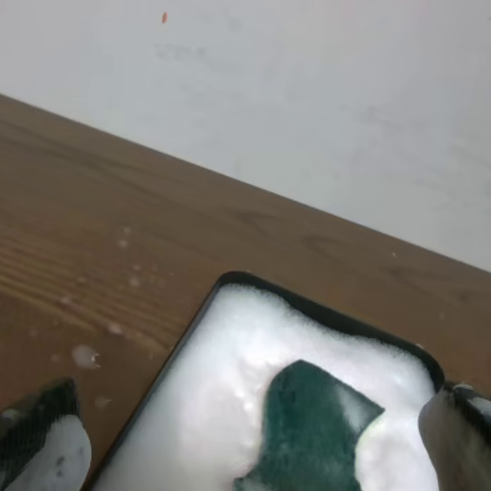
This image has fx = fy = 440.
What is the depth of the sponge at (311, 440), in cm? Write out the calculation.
Real span ≈ 5.8 cm
Edge pixels: (263, 423), (354, 456)
Span in pixels = √((354 - 263)² + (456 - 423)²) = 97 px
Distance from the camera = focal length × real span / span in pixels = 440 × 5.8 / 97 = 26.3 cm
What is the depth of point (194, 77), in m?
0.570
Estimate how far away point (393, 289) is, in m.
0.511
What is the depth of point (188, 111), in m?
0.592
